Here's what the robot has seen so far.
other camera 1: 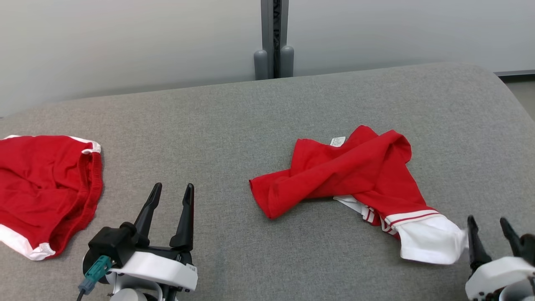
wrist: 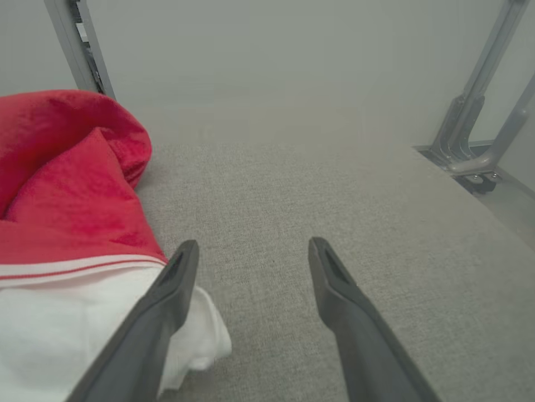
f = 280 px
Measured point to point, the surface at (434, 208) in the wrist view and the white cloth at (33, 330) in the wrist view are 24 centimeters apart.
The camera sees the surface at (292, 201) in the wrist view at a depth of 21 centimeters.
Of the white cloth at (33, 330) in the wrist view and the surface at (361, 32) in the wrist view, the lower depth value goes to the white cloth at (33, 330) in the wrist view.
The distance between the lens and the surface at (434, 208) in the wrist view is 21 centimeters.
